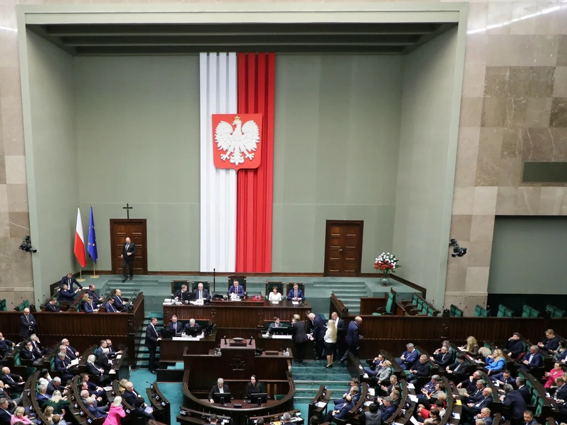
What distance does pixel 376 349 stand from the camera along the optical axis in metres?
10.9

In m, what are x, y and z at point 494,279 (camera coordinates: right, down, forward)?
(5.98, 1.91, 13.40)

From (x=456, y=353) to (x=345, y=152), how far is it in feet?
24.0

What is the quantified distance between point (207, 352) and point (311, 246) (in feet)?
21.2

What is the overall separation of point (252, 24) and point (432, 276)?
849 cm

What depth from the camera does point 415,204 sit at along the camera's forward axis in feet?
45.8

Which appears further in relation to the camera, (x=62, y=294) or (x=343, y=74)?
(x=343, y=74)

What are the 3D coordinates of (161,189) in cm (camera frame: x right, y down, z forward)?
(-408, -77, 1469)

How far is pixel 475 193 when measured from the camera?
40.8 feet

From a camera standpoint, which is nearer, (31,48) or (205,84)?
(31,48)

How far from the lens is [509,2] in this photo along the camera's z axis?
11824 mm

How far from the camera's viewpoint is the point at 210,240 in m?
14.9

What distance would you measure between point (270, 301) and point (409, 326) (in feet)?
11.2

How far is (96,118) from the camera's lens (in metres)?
14.2

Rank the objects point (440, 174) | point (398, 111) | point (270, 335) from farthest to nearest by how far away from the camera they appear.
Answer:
point (398, 111) > point (440, 174) > point (270, 335)

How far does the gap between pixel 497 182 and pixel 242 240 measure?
25.1 ft

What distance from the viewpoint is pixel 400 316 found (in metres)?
10.8

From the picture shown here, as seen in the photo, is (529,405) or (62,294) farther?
(62,294)

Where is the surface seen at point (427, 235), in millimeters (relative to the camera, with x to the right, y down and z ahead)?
(4072, 657, 13166)

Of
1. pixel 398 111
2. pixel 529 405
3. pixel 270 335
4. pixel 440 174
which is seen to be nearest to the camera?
pixel 529 405

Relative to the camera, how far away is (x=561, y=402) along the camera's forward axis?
26.2 feet

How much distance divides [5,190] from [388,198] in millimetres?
11630

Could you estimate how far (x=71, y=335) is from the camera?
409 inches
